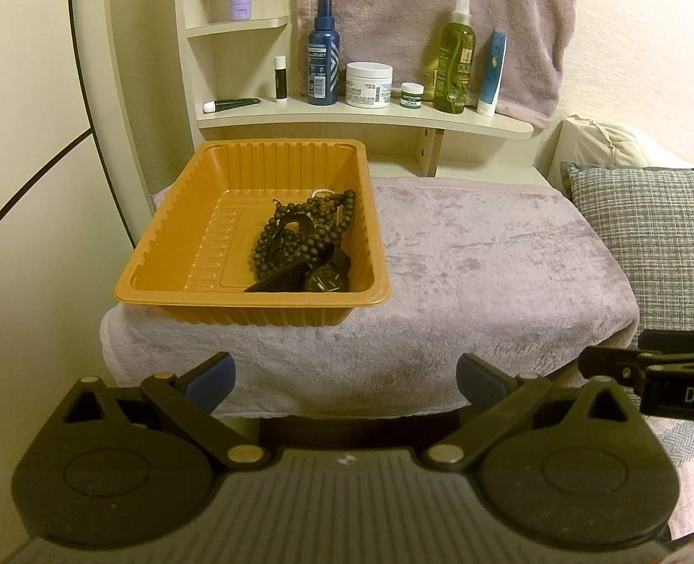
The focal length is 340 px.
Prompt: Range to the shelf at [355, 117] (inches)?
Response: 16 in

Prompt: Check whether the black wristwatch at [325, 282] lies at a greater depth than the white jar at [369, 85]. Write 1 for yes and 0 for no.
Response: 0

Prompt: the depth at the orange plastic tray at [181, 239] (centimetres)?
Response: 32 cm

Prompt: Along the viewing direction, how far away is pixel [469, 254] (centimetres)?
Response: 36 cm

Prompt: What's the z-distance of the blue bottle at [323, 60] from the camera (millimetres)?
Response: 372 mm

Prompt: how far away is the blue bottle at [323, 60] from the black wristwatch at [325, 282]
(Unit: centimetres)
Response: 30 cm

